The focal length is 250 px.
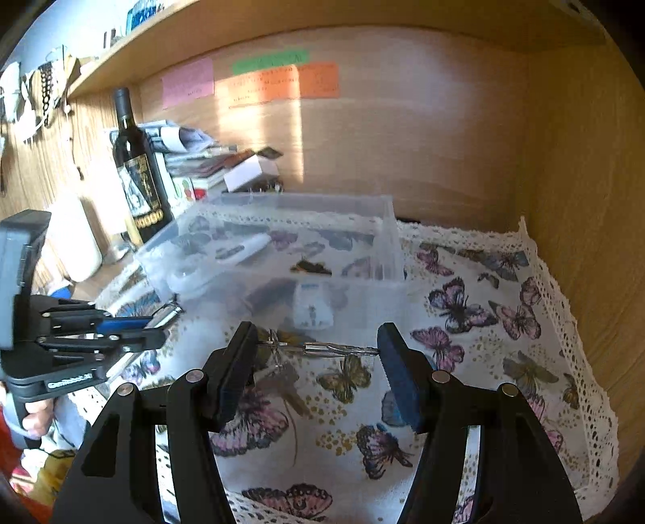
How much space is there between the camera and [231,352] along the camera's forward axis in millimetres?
89

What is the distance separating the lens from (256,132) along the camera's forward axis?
0.389 meters

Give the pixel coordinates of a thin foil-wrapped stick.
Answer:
[339, 349]

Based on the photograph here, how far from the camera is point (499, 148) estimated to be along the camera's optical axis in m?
0.284

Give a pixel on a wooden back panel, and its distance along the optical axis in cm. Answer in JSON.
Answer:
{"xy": [403, 133], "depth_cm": 33.1}

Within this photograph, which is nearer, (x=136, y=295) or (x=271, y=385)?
(x=271, y=385)

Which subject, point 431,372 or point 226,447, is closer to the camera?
point 431,372

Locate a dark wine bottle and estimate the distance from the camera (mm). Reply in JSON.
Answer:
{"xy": [137, 173], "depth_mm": 286}

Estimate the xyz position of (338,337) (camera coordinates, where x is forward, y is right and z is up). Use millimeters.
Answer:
(211, 18, -61)

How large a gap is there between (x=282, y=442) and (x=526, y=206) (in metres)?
0.421

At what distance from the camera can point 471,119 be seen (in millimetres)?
277

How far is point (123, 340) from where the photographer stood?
133 millimetres

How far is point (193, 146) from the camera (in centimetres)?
37.0

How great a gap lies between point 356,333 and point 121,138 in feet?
1.386

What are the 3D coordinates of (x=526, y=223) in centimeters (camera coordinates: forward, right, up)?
(26.3, 30.5, 6.5)

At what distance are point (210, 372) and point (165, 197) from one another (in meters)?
0.383

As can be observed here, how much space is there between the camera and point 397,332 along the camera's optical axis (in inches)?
4.04

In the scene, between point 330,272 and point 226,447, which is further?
point 330,272

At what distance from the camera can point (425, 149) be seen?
33.4 centimetres

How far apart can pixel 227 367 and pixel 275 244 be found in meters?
0.270
